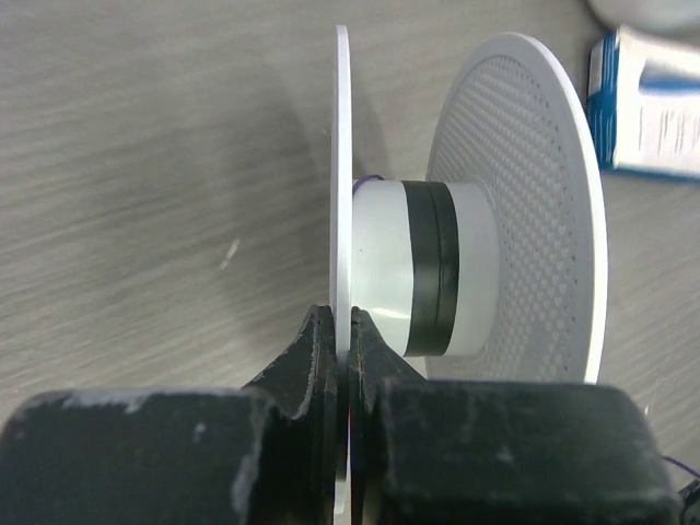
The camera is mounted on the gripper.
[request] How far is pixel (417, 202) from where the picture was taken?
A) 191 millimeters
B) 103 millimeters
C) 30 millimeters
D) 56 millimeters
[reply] A) 191 millimeters
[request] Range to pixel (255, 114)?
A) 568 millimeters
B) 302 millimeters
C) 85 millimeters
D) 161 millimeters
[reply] B) 302 millimeters
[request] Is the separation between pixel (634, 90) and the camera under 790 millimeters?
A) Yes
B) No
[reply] A) Yes
